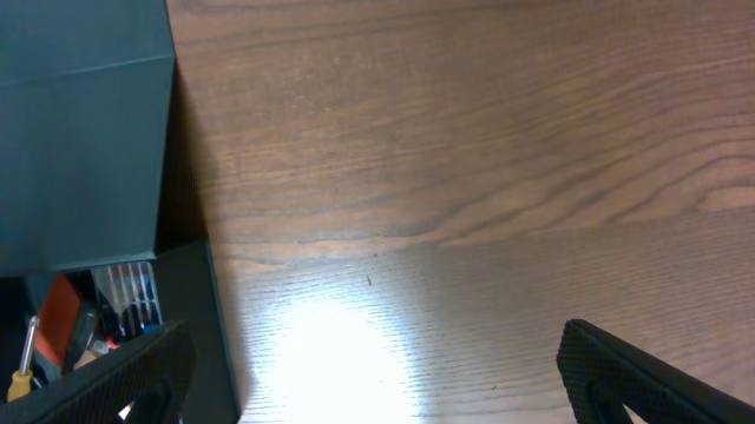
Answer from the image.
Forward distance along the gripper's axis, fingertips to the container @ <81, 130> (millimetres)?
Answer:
243 millimetres more.
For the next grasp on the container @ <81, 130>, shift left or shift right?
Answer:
I'm going with left.
